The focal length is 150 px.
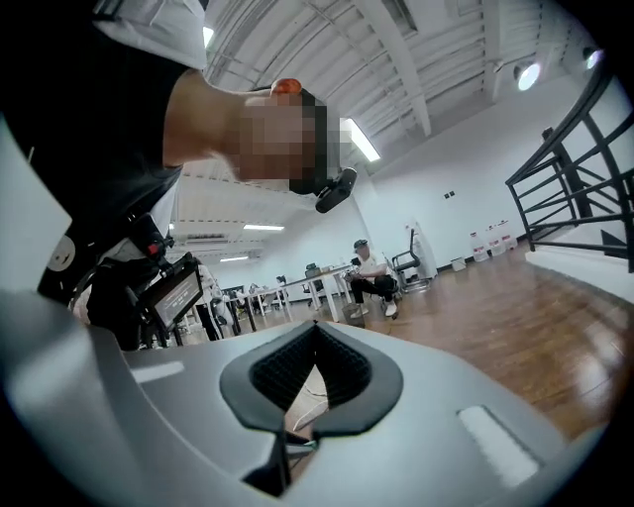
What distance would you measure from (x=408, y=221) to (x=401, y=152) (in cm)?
156.4

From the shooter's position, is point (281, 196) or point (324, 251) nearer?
point (281, 196)

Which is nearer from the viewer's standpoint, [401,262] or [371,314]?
[371,314]

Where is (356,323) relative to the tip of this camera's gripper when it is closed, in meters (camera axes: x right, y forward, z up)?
(0.457, 1.519, -0.820)

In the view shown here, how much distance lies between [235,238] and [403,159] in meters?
5.361

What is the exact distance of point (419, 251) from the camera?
2457 mm

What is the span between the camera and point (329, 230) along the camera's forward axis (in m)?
4.143

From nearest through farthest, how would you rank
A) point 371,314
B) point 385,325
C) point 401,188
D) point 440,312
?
point 440,312 → point 385,325 → point 371,314 → point 401,188

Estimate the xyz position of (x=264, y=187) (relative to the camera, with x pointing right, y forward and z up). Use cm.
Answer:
(-120.2, 318.3, 139.9)

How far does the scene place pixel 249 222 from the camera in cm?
450.7

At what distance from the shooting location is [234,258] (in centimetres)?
503.9

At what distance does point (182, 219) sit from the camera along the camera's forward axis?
3.021m

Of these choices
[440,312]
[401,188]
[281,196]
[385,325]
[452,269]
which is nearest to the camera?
[440,312]

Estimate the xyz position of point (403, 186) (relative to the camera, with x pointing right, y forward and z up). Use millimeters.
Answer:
(1833, 2818, 1330)

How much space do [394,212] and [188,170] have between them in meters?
4.050

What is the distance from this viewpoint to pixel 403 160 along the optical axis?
2713mm

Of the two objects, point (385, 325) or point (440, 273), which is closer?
point (385, 325)

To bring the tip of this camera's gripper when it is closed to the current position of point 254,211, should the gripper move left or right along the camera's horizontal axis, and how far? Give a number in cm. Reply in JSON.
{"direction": "left", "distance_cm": 179.9}

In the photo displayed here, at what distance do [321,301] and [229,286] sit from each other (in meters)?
3.428

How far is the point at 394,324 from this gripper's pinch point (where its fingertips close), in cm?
165.8

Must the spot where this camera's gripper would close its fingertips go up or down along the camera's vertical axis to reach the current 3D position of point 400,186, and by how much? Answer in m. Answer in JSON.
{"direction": "up", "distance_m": 1.392}

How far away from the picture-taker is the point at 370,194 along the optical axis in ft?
10.421

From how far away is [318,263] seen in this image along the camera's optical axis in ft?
14.724

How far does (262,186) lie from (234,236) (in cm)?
239.1

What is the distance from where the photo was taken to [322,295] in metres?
4.372

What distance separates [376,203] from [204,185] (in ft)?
11.370

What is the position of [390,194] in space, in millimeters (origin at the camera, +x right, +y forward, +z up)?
(1604, 3005, 1195)
